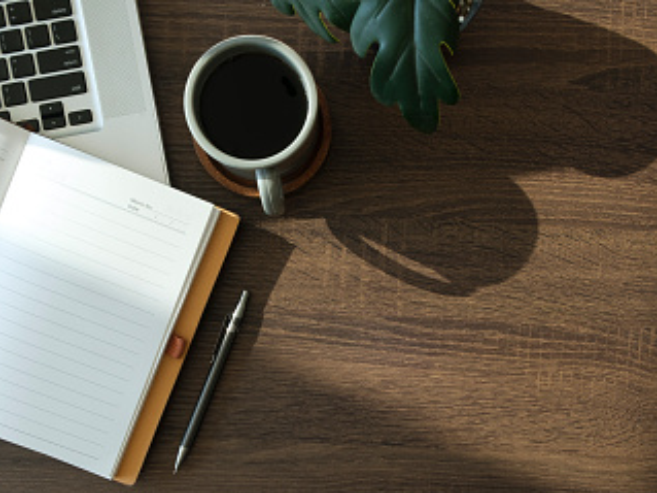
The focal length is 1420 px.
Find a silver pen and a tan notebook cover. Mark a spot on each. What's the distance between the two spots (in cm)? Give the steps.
Silver pen: at (213, 376), depth ≈ 99.6 cm
Tan notebook cover: at (178, 362), depth ≈ 99.2 cm
Difference in the image plane ≈ 2.6 cm
Depth difference = 99.6 - 99.2 = 0.4 cm
Total distance = sqrt(difference in the image plane^2 + depth difference^2) = sqrt(2.6^2 + 0.4^2) = 2.6 cm
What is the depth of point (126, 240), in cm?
98.5
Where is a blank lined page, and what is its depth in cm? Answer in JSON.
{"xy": [71, 308], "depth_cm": 98.5}
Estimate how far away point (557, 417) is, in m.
1.00
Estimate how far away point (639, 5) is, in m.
1.00
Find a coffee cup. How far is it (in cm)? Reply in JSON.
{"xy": [254, 114], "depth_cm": 95.1}
